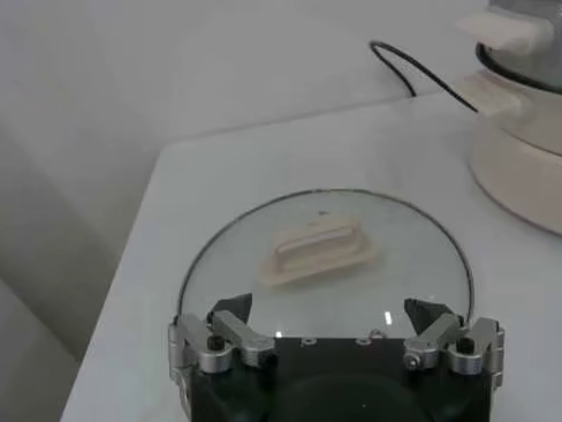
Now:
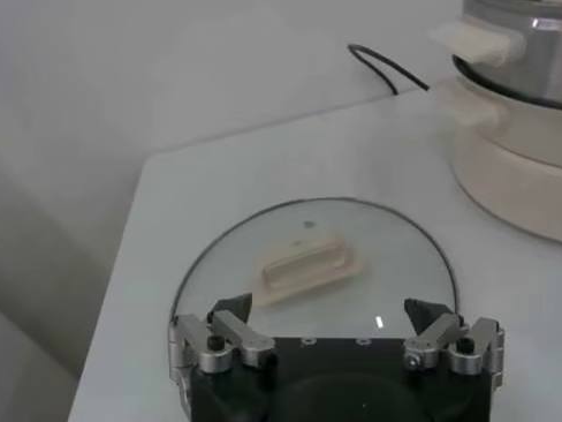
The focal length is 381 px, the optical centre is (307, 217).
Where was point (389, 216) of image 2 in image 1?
[404, 208]
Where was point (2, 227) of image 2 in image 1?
[18, 206]
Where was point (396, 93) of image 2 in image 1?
[415, 95]
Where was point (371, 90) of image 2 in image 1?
[390, 90]
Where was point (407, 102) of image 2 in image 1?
[425, 103]
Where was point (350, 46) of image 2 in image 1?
[372, 43]
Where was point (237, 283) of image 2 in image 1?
[248, 265]
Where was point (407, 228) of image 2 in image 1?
[421, 221]
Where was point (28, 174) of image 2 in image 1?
[46, 155]
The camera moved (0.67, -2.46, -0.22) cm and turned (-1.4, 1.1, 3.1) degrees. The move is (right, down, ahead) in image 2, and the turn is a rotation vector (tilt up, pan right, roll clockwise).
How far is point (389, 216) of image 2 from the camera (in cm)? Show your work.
Same point in image 1: (404, 208)
Lens distortion: small
Corrected for the turn = (404, 208) rotated by (1.4, -1.1, -3.1) degrees = (395, 194)
Parallax in y = 194 - 216 = -22 px
Pixels from centre = 194 - 217 = -23 px
Depth = (focal length · move down - pixels from centre · move ahead) / parallax = (381 · (-2.46) - (-23) · (-0.22)) / (-22) = (-937.26 - 5.06) / (-22) = -942.32 / (-22) = 42.8 cm
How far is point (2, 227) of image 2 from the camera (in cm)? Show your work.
Same point in image 1: (18, 206)
Lens distortion: small
Corrected for the turn = (18, 206) rotated by (1.4, -1.1, -3.1) degrees = (6, 213)
Parallax in y = 213 - 227 = -14 px
Pixels from centre = 213 - 217 = -4 px
Depth = (focal length · move down - pixels from centre · move ahead) / parallax = (381 · (-2.46) - (-4) · (-0.22)) / (-14) = (-937.26 - 0.88) / (-14) = -938.14 / (-14) = 67.0 cm
